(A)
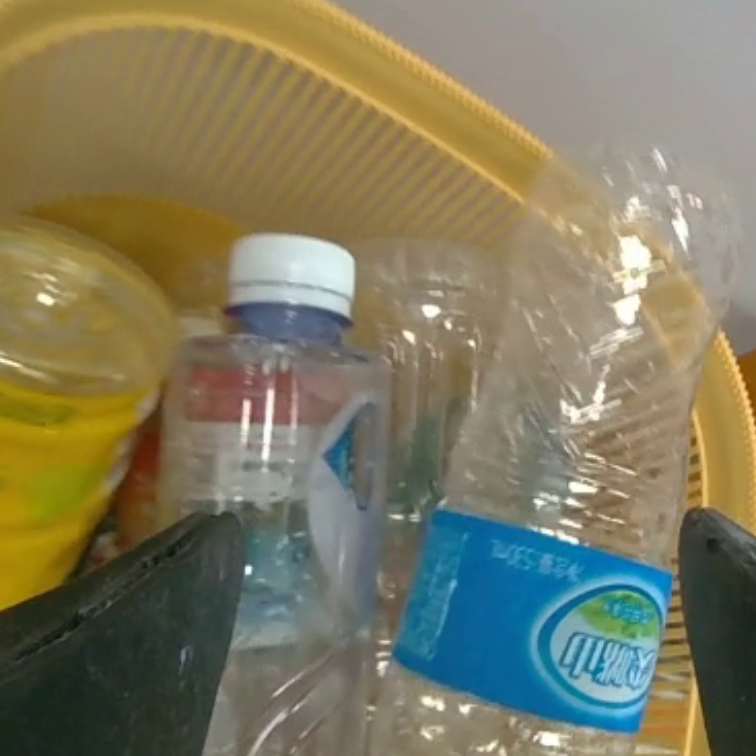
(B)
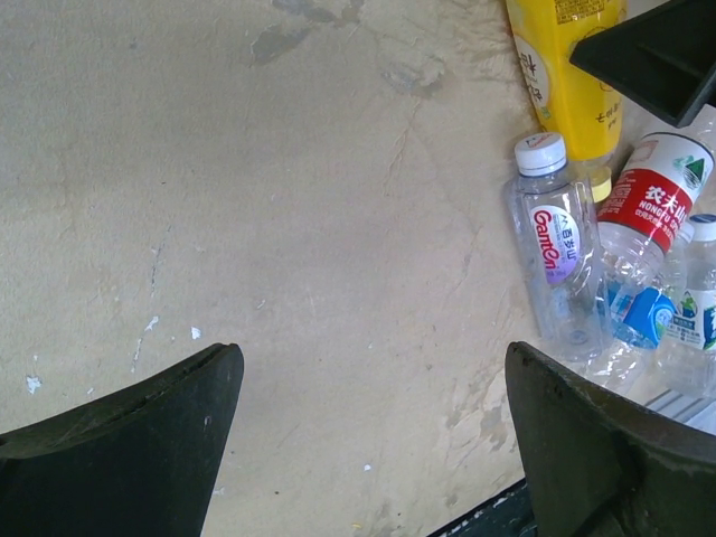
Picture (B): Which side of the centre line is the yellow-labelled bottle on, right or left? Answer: right
